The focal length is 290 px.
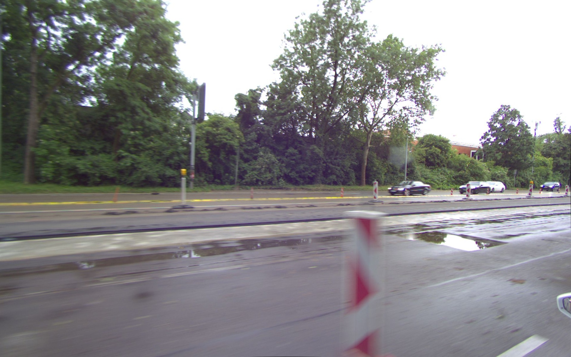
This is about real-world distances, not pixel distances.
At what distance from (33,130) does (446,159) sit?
50.8 m

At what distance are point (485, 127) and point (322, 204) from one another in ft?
189

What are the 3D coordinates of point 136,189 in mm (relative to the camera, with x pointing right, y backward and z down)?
(-10294, -19890, 603)

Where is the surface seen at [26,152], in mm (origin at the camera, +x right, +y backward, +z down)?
(-16115, -18024, -1652)

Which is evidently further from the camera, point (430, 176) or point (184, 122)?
point (430, 176)

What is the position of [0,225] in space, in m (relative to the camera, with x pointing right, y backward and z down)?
(-7.12, -7.26, 1.06)

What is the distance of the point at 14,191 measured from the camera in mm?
16594

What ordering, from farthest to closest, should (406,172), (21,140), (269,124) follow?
(406,172) > (269,124) > (21,140)

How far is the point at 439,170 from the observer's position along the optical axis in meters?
44.8

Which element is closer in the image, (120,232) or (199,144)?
(120,232)

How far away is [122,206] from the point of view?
11404 millimetres

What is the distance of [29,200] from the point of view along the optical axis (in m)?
12.4

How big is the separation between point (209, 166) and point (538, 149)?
79.0 metres

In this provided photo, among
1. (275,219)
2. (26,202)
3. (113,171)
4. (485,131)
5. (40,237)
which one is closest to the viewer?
(40,237)

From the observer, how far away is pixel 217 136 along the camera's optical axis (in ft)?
79.3

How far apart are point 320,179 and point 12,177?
23.9 m

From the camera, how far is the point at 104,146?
22.0 metres

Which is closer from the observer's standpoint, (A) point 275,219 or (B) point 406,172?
(A) point 275,219

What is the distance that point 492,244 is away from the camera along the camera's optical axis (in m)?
7.21

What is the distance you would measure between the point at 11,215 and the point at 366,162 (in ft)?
101

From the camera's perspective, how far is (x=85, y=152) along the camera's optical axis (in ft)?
70.9

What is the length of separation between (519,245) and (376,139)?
30734 millimetres

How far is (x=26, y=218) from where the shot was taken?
330 inches
